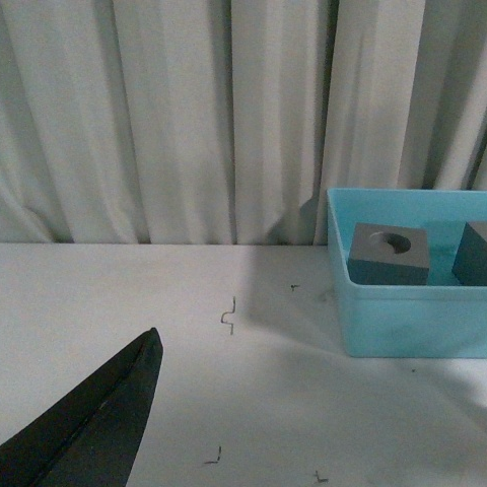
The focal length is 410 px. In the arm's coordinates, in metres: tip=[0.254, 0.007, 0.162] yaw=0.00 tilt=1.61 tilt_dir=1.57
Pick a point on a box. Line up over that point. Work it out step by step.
Box: at (433, 319)
Where the gripper would land: below the picture
Gap right in the picture ~ 0.151 m
Gap up in the picture ~ 0.246 m
Picture right, in the arm's axes = (cos(yaw), sin(yaw)) = (cos(0.00), sin(0.00)) = (1.000, 0.000)
Picture up, in the arm's axes = (-sin(yaw), cos(yaw)) = (0.000, 1.000)
Move = gap right * picture right + gap up * picture up = 0.151 * (1.000, 0.000) + 0.246 * (0.000, 1.000) = (0.151, 0.246) m
Goal = tip + move = (0.254, 0.007) + (0.151, 0.246) = (0.405, 0.253) m
Distance to move = sqrt(0.151**2 + 0.246**2) = 0.289 m
Lined up before moving (within 0.02 m)? 0.289 >= 0.02, so no
